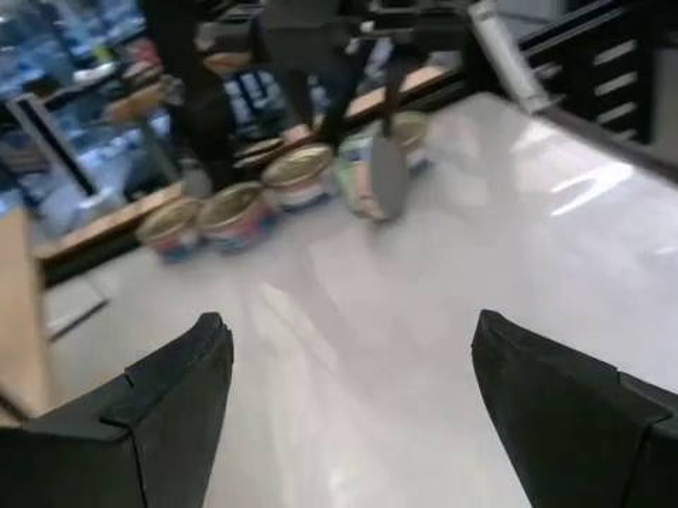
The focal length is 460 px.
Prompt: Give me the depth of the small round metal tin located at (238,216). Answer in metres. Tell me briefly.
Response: The small round metal tin located at (238,216) appears at a camera distance of 0.493 metres.

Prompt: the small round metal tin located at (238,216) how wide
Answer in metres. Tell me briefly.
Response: The real width of the small round metal tin located at (238,216) is roughly 0.077 metres.

